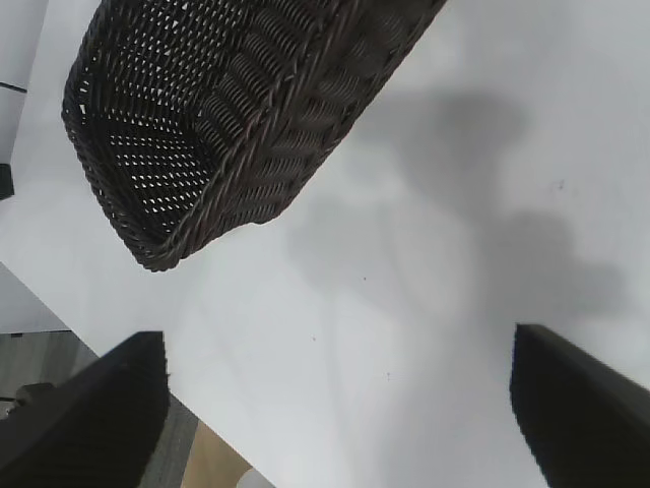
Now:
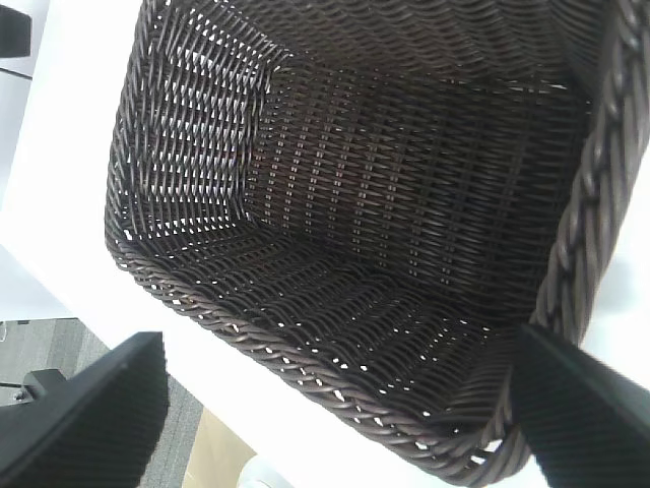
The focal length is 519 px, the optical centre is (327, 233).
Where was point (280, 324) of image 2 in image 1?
moved
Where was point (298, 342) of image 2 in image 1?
moved
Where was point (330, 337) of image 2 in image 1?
moved
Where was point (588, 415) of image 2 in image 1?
on the gripper
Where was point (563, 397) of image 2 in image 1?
on the gripper
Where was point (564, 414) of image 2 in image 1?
on the gripper
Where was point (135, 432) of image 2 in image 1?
on the gripper
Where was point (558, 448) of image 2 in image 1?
on the gripper
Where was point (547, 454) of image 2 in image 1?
on the gripper
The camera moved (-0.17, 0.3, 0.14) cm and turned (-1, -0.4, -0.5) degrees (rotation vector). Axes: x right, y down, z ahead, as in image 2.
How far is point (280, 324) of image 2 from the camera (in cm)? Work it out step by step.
In image 1: it moved, so can't triangulate
Depth by eye ≈ 25.2 cm
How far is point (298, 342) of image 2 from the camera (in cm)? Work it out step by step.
In image 1: it moved, so can't triangulate
Depth by eye ≈ 23.7 cm
